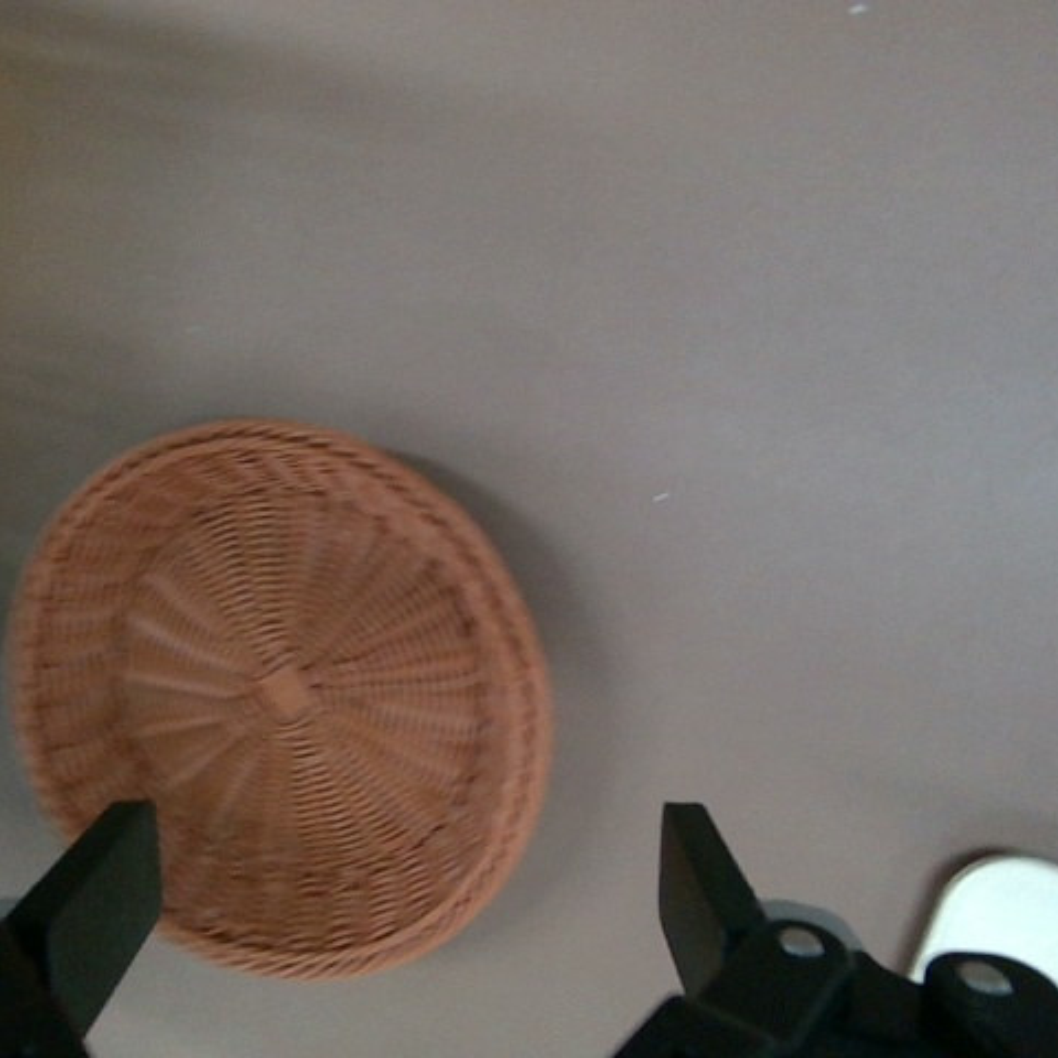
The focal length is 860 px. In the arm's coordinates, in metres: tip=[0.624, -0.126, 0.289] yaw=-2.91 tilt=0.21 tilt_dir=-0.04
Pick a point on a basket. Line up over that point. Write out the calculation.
Basket: pixel (289, 695)
Going straight down, the gripper lands at: (567, 580)
Error right in the image ≈ -0.150 m
Error up in the image ≈ -0.063 m
Image right, in the arm's axes = (cos(yaw), sin(yaw)) = (cos(-2.91), sin(-2.91)) = (-0.973, -0.230)
Image up, in the arm's axes = (-sin(yaw), cos(yaw)) = (0.230, -0.973)
Move = error right × image right + error up × image up = -0.150 × (-0.973, -0.230) + (-0.063) × (0.230, -0.973) = (0.131, 0.096) m
Goal = tip + move = (0.624, -0.126) + (0.131, 0.096) = (0.755, -0.030) m
Distance to move = √(0.131² + 0.096²) = 0.162 m
Lined up before the move (within 0.02 m)? 0.162 ≥ 0.02, so no
